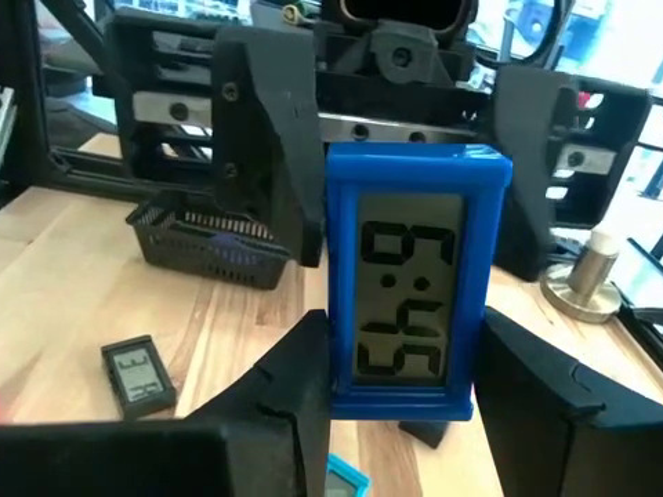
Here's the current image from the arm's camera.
depth of point x=470, y=465
Use centimeters. Leave out the unit. -> 33.3
Tell me how far it is between point x=350, y=216 and point x=213, y=149. Use centimeters. Leave out the unit. -> 7.8
what depth is point x=11, y=21 at
Use centimeters. Leave out the unit. -> 44.6
how about point x=409, y=265, is it farther than 7 cm from the camera
(yes/no) -> yes
Which is closest to the camera between point x=350, y=216 and point x=83, y=290? -> point x=350, y=216
Compute the depth of point x=213, y=149 in camera coordinates. Use centimeters. Leave out the unit. -> 14.4
